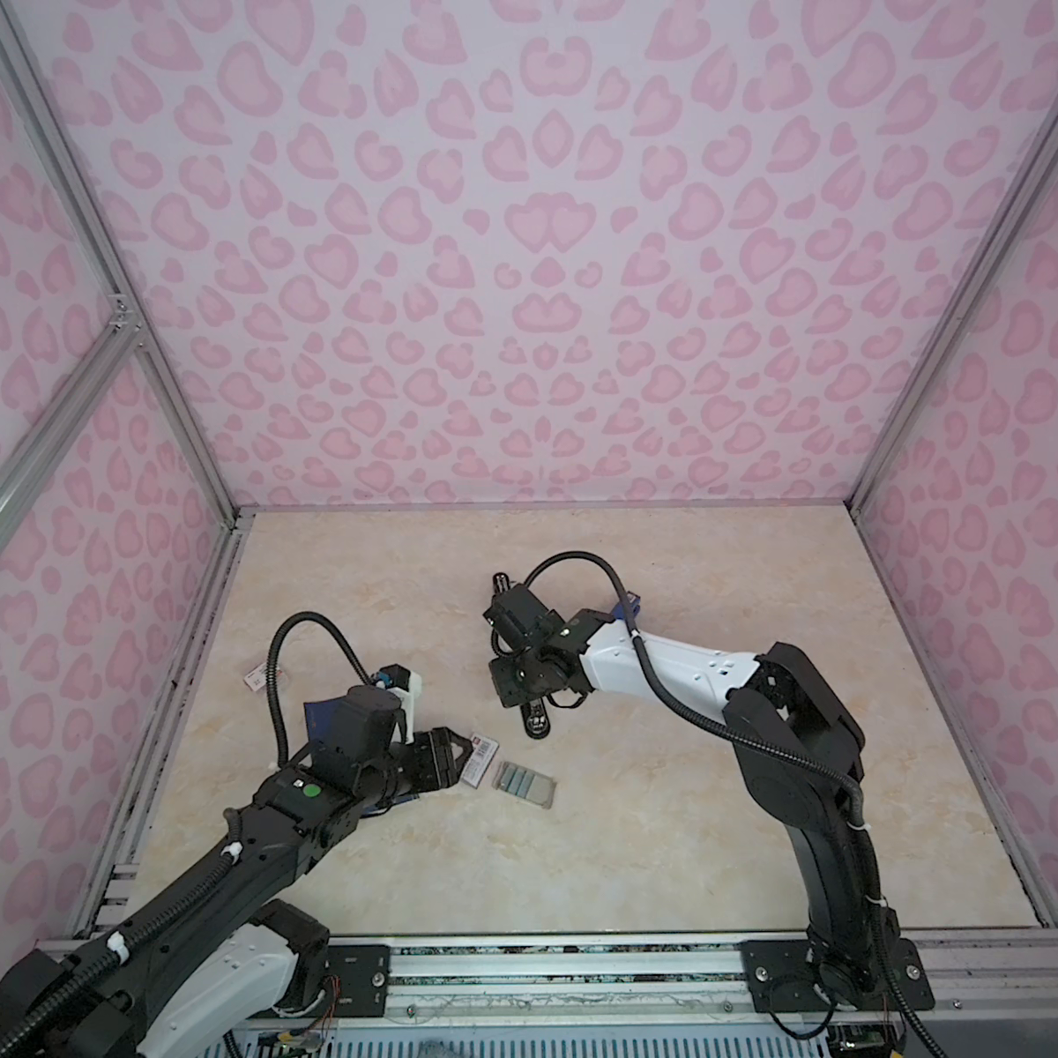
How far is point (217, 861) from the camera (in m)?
0.514
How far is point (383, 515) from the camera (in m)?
1.227
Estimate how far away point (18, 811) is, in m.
0.752
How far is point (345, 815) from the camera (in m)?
0.602
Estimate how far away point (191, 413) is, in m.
1.084
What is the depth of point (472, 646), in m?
1.038
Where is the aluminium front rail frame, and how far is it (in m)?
(536, 982), 0.758 m
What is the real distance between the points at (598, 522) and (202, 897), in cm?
88.4
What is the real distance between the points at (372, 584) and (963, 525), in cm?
93.8
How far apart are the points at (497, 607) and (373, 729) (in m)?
0.204
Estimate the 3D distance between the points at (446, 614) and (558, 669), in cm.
41.7
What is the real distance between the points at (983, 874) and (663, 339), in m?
0.840
